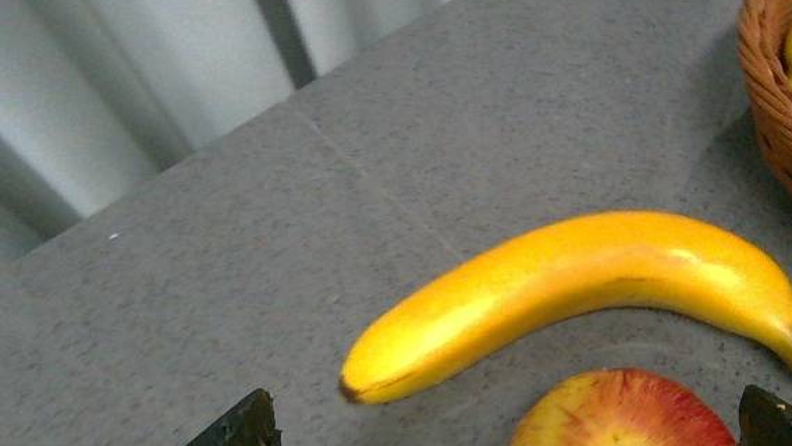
**Question:** Would the right arm have the shorter reach to the banana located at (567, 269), if arms stood at the photo's left and right edges?
**Answer:** yes

**Question:** If I pad the canvas so the banana ends up centred, which side needs the extra padding, right or left?
**Answer:** right

